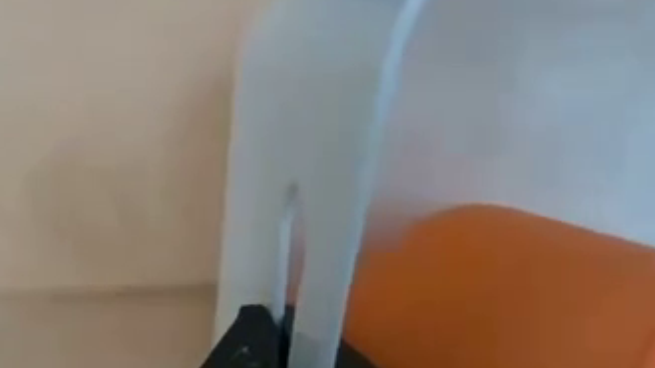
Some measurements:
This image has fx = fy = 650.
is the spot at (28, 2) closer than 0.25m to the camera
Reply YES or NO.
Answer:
YES.
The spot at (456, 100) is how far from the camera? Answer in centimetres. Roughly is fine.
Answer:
About 16cm.
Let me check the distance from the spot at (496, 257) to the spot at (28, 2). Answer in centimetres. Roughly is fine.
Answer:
About 13cm.
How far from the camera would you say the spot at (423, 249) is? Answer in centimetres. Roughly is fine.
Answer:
About 15cm.
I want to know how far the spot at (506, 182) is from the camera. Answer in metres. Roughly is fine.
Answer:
About 0.17m.
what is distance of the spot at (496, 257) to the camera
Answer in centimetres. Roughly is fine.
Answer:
About 13cm.
